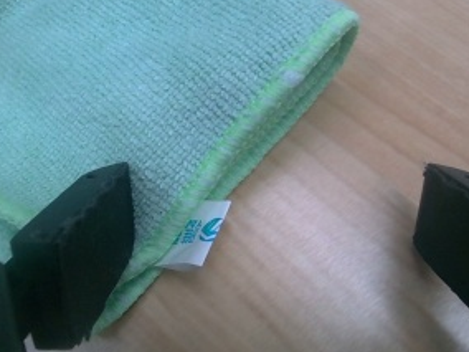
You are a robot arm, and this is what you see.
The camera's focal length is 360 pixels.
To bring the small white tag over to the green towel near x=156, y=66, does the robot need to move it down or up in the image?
up

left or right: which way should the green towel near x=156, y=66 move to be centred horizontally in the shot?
right

